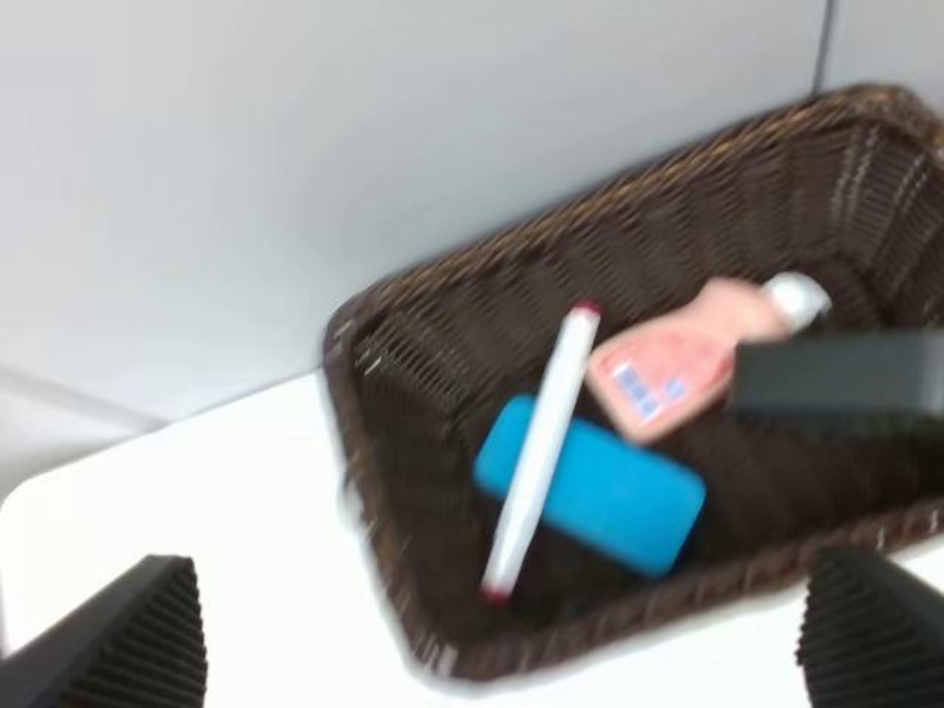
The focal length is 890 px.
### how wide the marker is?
0.7 inches.

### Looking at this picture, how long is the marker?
5.8 inches.

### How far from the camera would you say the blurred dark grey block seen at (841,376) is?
14.1 inches.

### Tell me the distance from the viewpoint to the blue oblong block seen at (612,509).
16.9 inches.

